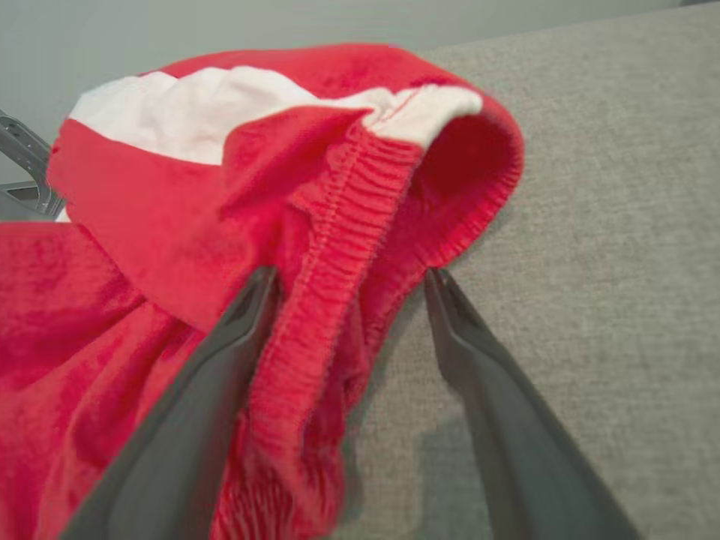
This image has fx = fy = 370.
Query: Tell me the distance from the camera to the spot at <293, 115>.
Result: Estimated at 8.8 cm.
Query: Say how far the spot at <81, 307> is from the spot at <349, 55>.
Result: Around 11.8 cm, point to point.
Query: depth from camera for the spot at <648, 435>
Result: Somewhere near 8.4 cm.
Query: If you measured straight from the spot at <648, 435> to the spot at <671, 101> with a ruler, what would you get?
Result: Somewhere around 11.3 cm.
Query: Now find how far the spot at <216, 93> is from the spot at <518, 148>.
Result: ~9.9 cm
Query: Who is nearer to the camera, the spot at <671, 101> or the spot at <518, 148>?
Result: The spot at <518, 148> is closest.
